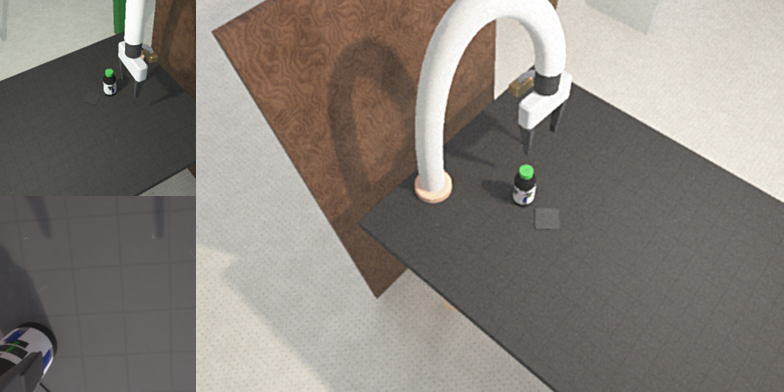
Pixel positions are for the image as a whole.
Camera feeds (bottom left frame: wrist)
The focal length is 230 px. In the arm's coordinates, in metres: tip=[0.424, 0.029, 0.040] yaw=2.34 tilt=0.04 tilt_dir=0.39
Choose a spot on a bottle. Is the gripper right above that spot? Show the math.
Bottle: at (7, 356)
Going straight down, the gripper lands at: (122, 310)
Gap right in the image ≈ -0.085 m
Gap up in the image ≈ -0.014 m
Image right, in the arm's axes = (cos(yaw), sin(yaw)) = (cos(2.34), sin(2.34)) = (-0.696, 0.718)
Image up, in the arm's axes = (-sin(yaw), cos(yaw)) = (-0.718, -0.696)
Move = gap right · image right + gap up · image up = -0.085 · (-0.696, 0.718) + (-0.014) · (-0.718, -0.696) = (0.069, -0.051) m
Target = tip + move = (0.424, 0.029) + (0.069, -0.051) = (0.493, -0.022) m
Distance to move = √(0.069² + (-0.051)²) = 0.086 m
Lined up (within 0.02 m)? 0.086 ≥ 0.02, so no
